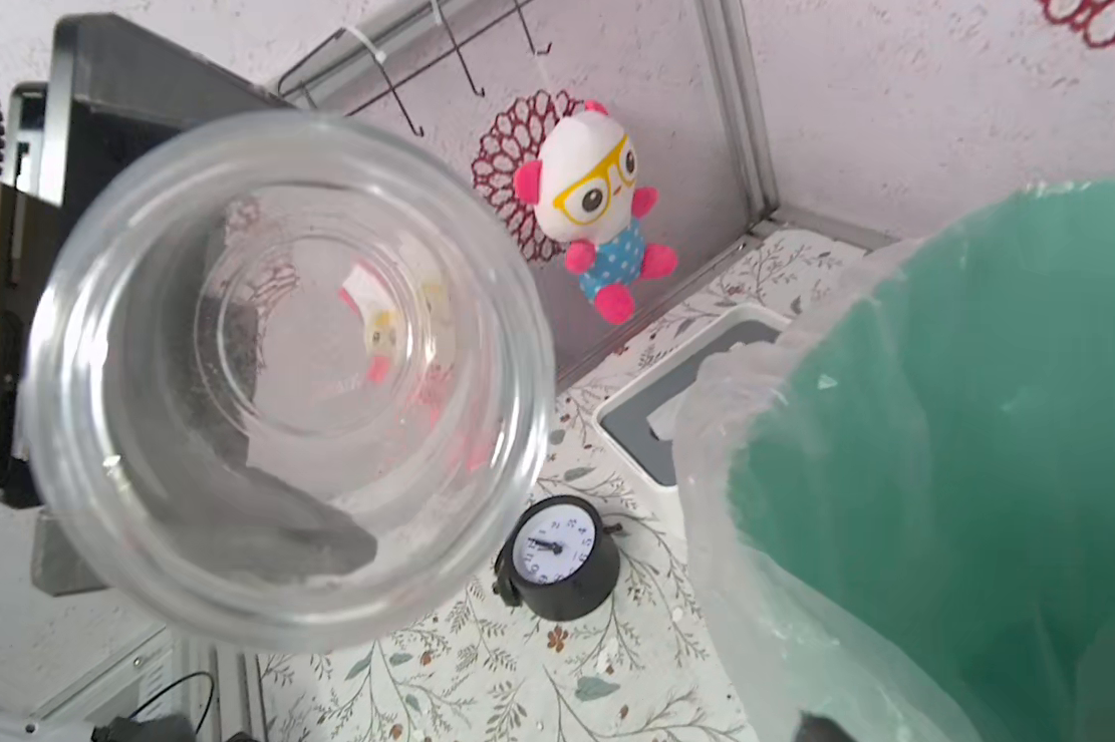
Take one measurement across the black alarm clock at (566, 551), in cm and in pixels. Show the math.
Actual span ≈ 8.9 cm
Edges: (532, 610), (593, 508)
Apparent span = √((593 - 532)² + (610 - 508)²) = 119 px
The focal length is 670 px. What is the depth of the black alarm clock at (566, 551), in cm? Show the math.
Distance = focal length × actual span / apparent span = 670 × 8.9 / 119 = 50.1 cm
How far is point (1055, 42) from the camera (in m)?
0.469
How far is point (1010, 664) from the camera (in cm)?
34.4
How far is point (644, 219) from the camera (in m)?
0.787
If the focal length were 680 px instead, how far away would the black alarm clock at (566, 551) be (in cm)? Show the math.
Distance = focal length × actual span / apparent span = 680 × 8.9 / 119 = 50.9 cm
